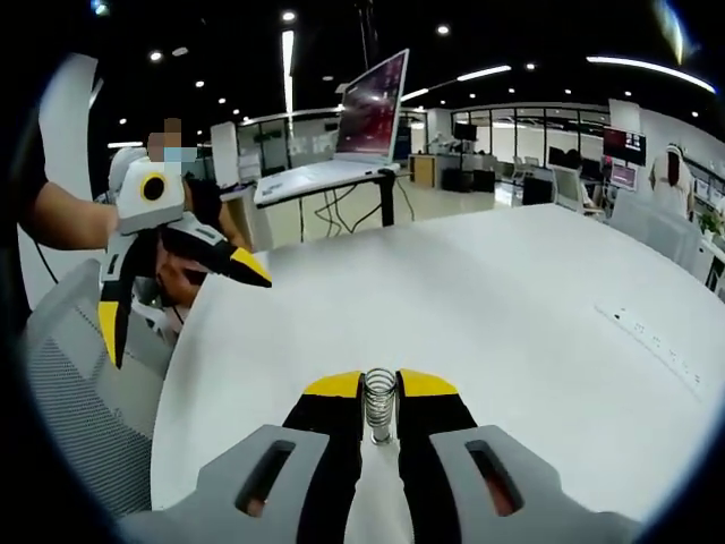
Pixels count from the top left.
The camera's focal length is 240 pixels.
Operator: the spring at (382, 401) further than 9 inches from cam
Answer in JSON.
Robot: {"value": false}
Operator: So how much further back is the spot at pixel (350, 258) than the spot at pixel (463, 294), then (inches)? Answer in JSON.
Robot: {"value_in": 4.8}
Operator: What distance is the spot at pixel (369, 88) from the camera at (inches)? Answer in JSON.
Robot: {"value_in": 17.0}
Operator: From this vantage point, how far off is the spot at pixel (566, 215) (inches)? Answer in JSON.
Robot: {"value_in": 26.0}
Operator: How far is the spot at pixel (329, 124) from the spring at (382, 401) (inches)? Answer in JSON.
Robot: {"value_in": 232.5}
